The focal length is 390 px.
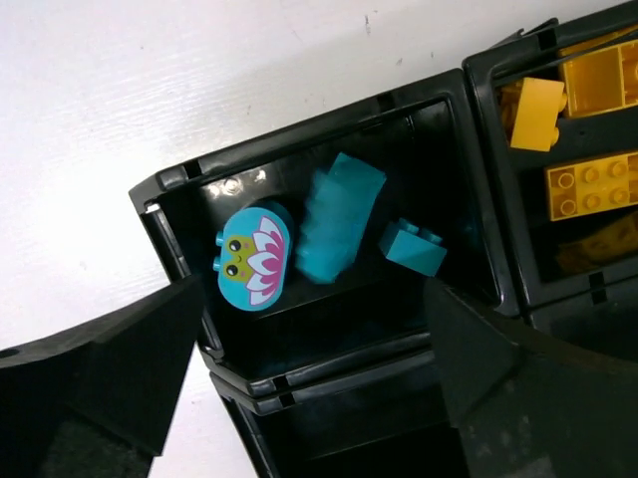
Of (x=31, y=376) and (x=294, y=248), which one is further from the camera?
(x=294, y=248)

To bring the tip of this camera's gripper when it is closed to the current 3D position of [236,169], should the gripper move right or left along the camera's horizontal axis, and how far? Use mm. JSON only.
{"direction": "left", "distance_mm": 37}

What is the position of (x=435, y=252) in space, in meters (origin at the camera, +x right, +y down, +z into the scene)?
(0.062, 0.009, 0.226)

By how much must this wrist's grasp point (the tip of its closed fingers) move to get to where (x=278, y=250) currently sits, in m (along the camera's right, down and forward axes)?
(-0.022, -0.011, 0.075)

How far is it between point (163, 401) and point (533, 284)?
16.3cm

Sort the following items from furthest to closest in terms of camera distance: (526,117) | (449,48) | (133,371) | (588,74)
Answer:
(449,48), (588,74), (526,117), (133,371)

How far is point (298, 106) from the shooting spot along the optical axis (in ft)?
0.79

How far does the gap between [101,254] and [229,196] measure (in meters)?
0.10

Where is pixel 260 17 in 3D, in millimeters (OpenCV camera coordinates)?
(-40, -130, 230)

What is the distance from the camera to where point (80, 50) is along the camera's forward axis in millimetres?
232

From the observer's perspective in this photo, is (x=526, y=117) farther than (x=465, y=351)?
Yes

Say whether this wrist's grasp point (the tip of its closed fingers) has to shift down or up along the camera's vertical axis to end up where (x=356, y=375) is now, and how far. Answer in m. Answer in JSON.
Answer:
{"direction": "down", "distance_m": 0.050}

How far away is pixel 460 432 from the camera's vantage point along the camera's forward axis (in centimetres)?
11.1

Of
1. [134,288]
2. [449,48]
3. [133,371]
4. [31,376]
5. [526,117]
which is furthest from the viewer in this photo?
[134,288]

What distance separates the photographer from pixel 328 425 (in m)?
0.29

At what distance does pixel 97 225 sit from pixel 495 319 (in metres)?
0.25

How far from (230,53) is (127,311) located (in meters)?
0.18

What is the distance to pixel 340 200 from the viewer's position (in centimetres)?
22.7

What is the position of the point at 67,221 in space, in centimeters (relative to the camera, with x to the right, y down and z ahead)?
(-17.1, -1.0, 25.4)

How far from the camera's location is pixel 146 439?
0.341 ft

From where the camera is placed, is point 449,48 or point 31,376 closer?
point 31,376

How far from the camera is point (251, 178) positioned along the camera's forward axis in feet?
0.81

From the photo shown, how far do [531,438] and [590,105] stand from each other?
0.665 feet

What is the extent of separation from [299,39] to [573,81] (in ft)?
0.51

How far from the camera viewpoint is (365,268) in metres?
0.26

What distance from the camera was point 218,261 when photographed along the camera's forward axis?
0.23 m

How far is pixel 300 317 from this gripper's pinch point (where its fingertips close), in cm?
10.8
